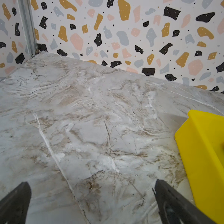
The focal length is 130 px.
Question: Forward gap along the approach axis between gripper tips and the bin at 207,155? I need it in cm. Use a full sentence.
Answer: In the pointing direction, the distance still to close between the jaws and the bin at 207,155 is 10.0 cm.

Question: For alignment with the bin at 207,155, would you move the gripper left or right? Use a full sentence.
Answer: With respect to the fingers, the bin at 207,155 is located on the right.

